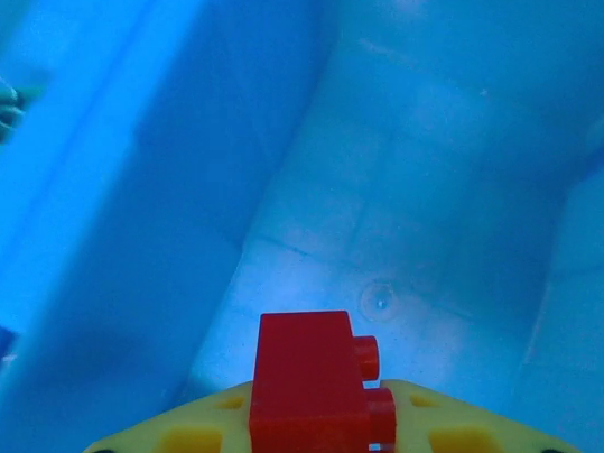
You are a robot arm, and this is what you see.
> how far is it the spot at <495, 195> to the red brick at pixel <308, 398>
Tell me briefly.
~15.1 cm
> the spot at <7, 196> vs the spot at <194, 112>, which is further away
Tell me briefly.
The spot at <194, 112>, I'd say.
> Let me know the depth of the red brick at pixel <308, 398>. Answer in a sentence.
It's about 7.1 cm away.
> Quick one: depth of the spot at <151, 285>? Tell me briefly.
11.7 cm.
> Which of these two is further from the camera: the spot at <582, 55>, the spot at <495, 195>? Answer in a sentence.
That's the spot at <495, 195>.
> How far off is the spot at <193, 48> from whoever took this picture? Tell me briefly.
Close to 9.5 cm.
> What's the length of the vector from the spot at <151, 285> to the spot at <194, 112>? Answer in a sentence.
I'd say 4.6 cm.
